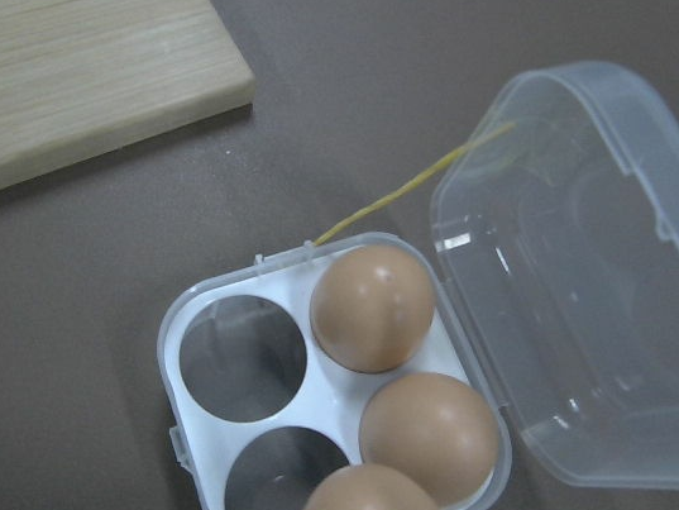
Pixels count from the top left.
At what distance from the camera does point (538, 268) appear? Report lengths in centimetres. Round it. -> About 20 cm from the camera.
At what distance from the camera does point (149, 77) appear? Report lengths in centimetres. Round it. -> About 24 cm from the camera.
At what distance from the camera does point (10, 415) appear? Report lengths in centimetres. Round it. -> About 20 cm from the camera.
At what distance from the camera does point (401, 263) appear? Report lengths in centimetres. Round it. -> About 19 cm from the camera.
